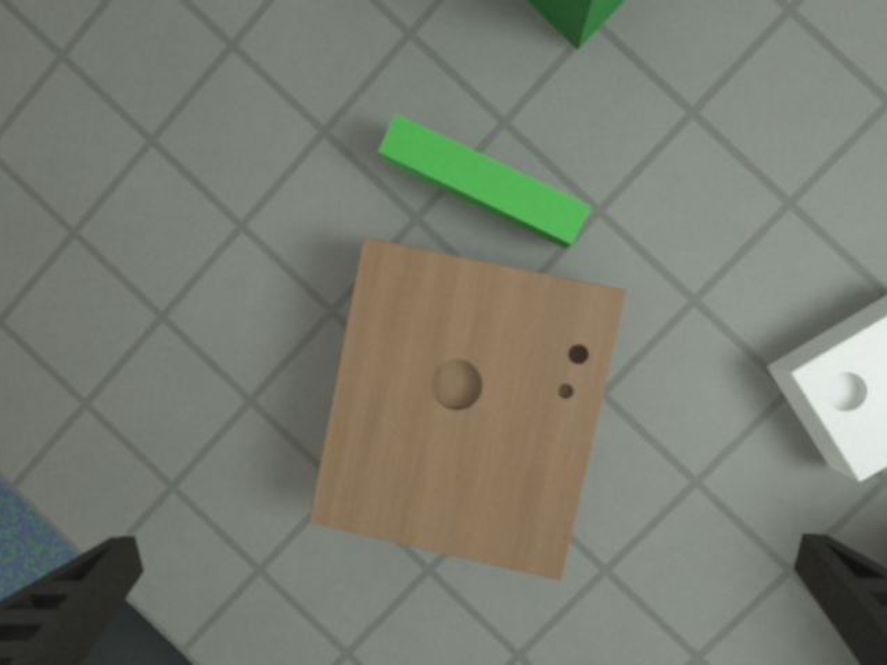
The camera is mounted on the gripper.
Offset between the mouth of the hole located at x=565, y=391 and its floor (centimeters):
0.4
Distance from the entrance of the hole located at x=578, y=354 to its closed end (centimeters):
1.0
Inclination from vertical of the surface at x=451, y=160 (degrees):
90
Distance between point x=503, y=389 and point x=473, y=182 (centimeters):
8.2
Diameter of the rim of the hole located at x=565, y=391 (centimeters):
0.6
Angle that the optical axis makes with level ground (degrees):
83
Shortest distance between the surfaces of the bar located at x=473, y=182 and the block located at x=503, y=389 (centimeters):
1.4
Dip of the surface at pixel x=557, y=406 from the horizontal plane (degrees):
1
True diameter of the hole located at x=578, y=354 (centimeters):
0.8
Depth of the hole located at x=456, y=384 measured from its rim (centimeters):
0.6
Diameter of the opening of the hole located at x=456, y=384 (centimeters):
2.0
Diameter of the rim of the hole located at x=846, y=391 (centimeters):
1.6
